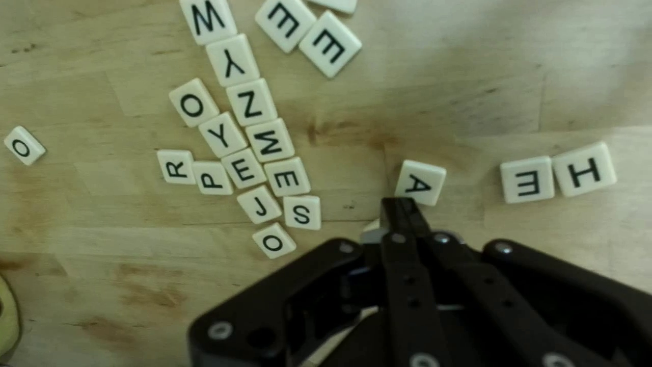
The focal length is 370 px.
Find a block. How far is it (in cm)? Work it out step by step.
Pixel: (421, 182)
Edge pixels: (398, 176), (441, 188)
Size in pixels = √((441 - 398)² + (188 - 176)²) = 45 px
Physical size ≈ 2.0 cm
Depth = focal length · physical size / size in pixels = 370 · 2.0 / 45 = 16.4 cm
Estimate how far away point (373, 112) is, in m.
0.158
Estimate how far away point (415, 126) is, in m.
0.157
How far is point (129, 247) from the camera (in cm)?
24.5
